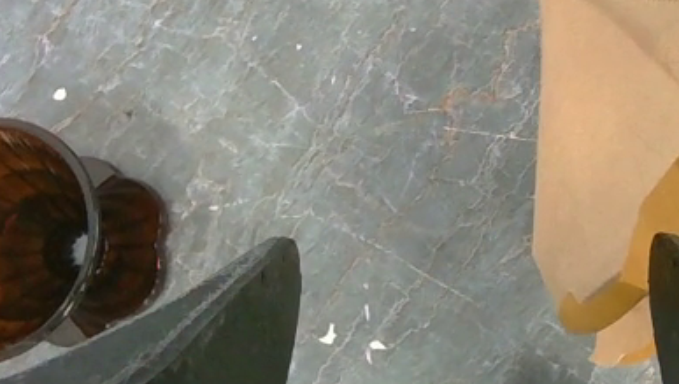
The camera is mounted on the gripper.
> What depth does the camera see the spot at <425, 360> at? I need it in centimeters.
38.1 cm
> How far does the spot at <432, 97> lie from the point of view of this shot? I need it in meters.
0.399 m
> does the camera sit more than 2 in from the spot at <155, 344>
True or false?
true
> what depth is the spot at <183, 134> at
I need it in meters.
0.430 m
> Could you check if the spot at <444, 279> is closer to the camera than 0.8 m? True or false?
true
